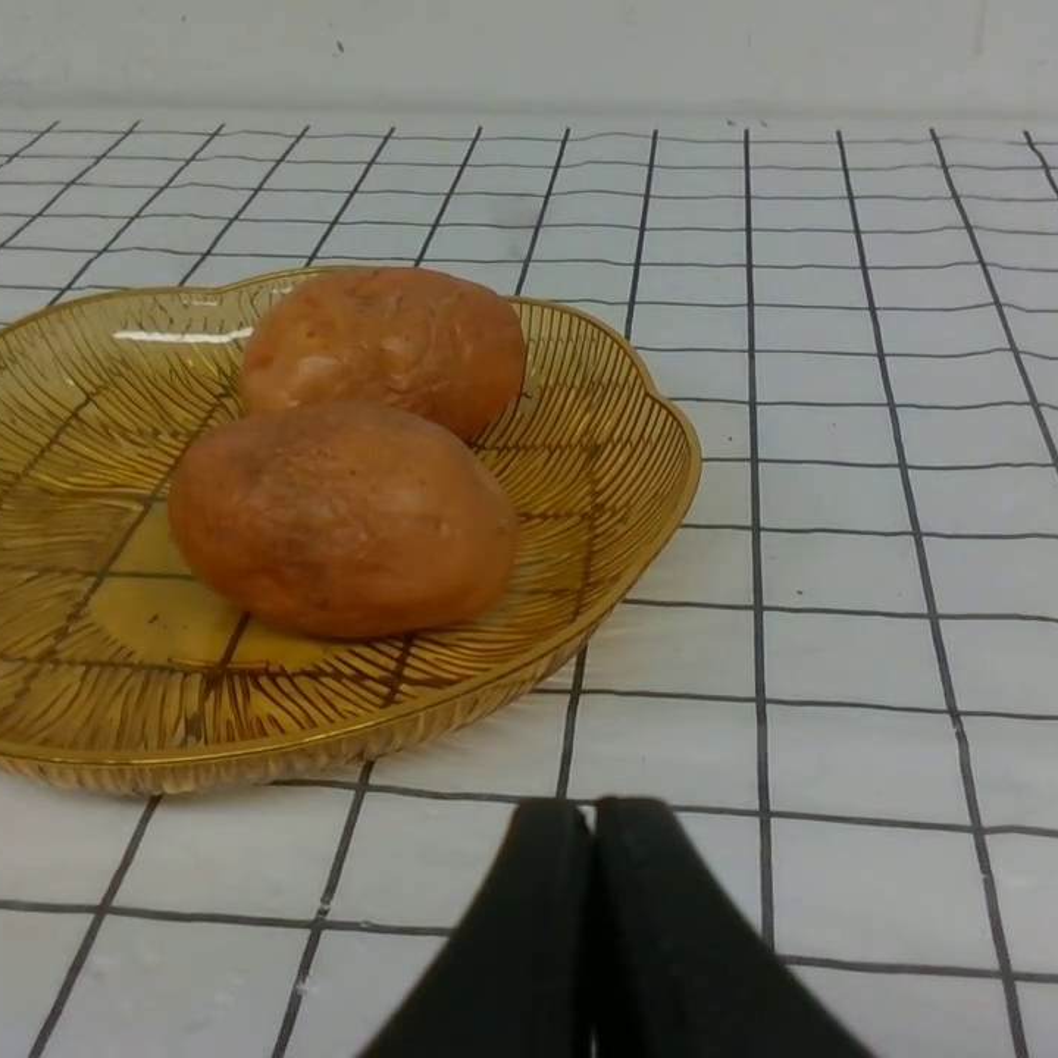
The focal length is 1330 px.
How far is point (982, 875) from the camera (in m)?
0.294
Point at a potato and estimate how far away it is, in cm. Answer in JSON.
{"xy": [340, 512], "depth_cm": 32.7}
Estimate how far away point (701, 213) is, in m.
0.628
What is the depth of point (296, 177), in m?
0.684
